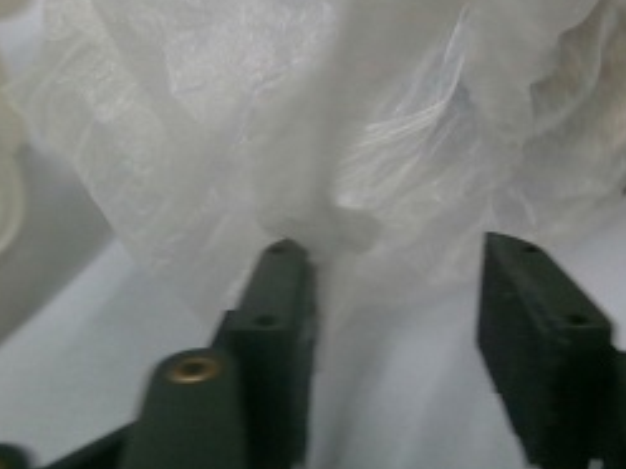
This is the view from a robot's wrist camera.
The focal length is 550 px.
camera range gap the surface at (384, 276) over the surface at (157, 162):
2.4 centimeters
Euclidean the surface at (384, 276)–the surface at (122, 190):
5.9 centimeters
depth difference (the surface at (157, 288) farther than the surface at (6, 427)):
2.3 centimeters
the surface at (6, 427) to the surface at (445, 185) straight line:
11.9 centimeters
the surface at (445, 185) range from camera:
13.0 centimeters
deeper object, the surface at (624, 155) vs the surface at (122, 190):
the surface at (624, 155)
